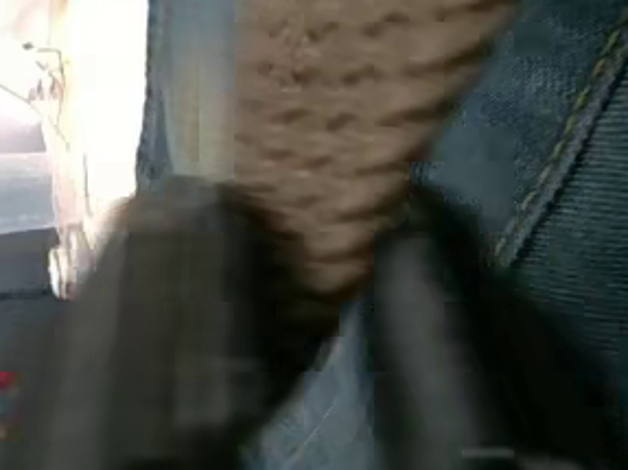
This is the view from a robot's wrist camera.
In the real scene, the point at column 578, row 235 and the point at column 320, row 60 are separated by 7.4cm, point to point.
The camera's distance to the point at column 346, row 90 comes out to 7.1cm.
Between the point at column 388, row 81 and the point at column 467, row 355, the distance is 2.2cm.
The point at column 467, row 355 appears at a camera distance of 6.8cm.
